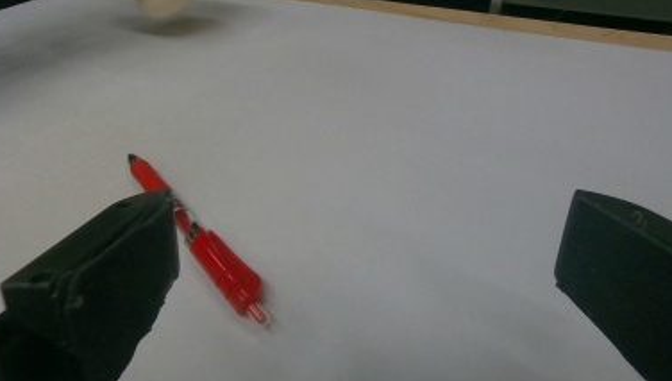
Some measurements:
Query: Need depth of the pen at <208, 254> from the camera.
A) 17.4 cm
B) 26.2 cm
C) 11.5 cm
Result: A
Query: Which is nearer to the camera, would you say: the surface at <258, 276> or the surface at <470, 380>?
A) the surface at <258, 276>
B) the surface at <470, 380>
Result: B
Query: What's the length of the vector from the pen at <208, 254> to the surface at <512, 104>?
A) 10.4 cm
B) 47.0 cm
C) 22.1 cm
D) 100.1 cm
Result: C
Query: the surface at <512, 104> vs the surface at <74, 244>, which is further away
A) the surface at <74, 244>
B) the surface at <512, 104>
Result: B
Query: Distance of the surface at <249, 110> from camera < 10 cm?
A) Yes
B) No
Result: B
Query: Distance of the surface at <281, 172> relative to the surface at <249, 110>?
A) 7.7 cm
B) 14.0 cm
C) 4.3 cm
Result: A
